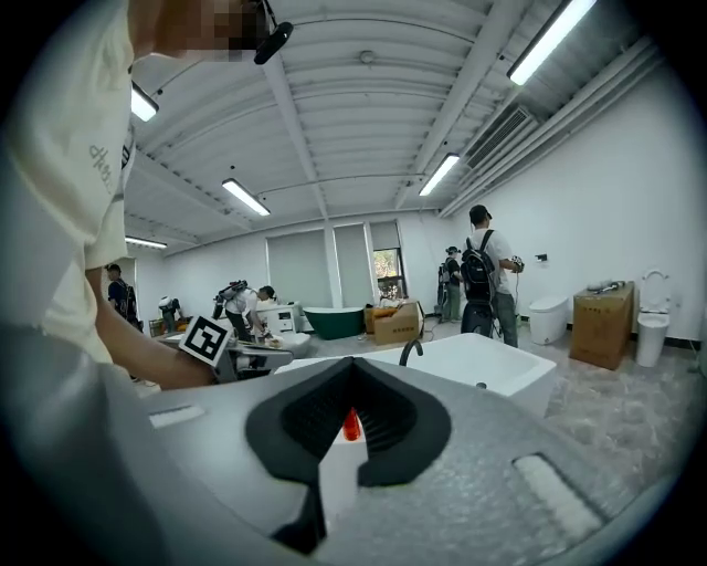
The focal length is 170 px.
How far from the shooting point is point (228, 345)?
213 millimetres

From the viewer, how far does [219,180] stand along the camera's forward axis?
1.853 m

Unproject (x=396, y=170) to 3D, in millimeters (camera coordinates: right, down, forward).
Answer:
(686, -1831, 2430)

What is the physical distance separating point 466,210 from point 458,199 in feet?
1.879

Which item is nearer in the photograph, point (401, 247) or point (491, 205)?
point (491, 205)

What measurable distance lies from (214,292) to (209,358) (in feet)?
16.529

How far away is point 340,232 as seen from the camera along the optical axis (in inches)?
153.20

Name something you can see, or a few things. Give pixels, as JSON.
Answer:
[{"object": "bottle", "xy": [349, 426]}]

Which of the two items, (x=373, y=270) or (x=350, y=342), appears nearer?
(x=350, y=342)

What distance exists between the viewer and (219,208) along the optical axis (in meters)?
2.351

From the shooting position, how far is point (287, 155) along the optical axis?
179.0 cm

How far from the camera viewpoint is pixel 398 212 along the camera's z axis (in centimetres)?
382.5

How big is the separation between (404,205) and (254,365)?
4060mm

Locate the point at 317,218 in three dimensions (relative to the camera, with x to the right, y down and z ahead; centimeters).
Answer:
(-82.6, -141.8, 357.1)

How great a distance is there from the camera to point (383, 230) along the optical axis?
3.940m

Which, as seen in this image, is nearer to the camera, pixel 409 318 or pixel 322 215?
pixel 409 318

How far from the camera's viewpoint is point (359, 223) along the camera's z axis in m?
3.864

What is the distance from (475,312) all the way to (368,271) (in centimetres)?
275.9
